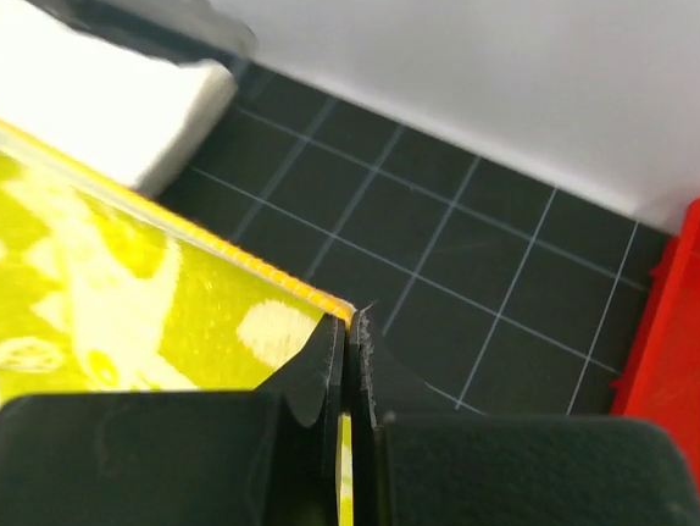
<question>I want to know how far the folded white towel @ x=88, y=98 is from the camera. Report lengths in cm. Roughly is fine. Reply in plain English.</question>
<answer>Around 62 cm.</answer>
<question>I want to know how far pixel x=7, y=76 is from the camera. Report lengths in cm. Roughly is fine. Reply in plain English.</question>
<answer>Around 63 cm.</answer>
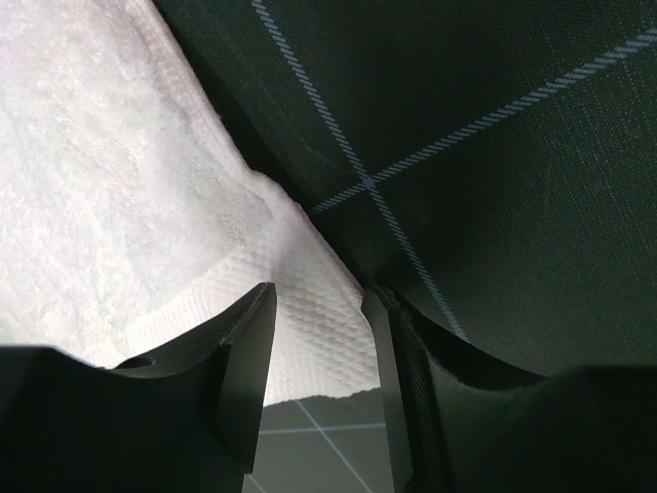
<question>I want to know how far the white towel @ x=93, y=185 is from the camera. Report lengths in cm. Roughly is fine. Reply in plain English.</question>
<answer>Around 18 cm.</answer>
<question>I want to know how far pixel x=232, y=100 is from the camera. Report lengths in cm. Roughly is fine. Reply in plain English.</question>
<answer>Around 14 cm.</answer>
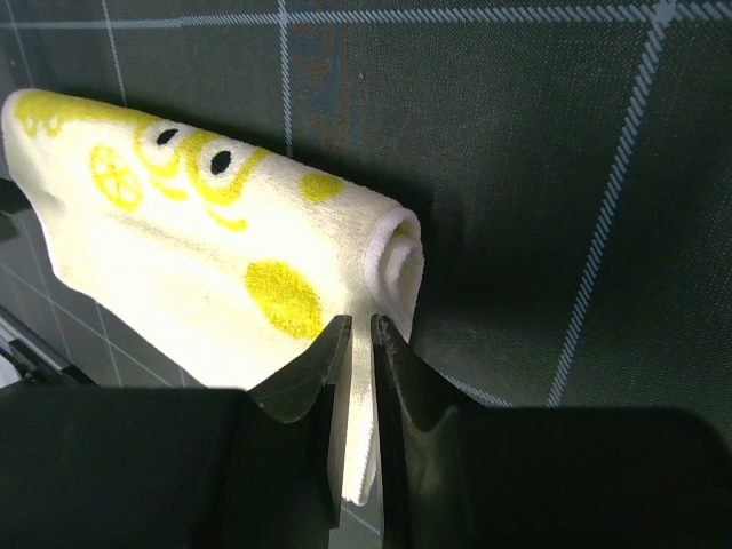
<question>I want to know how far the towel @ x=207, y=252 is from the camera. Report lengths in cm. Roughly is fine. Reply in plain English.</question>
<answer>Around 18 cm.</answer>
<question>I want to know how far pixel x=372, y=196 is from the camera. Report lengths in cm. Roughly is fine. Reply in plain English.</question>
<answer>Around 13 cm.</answer>
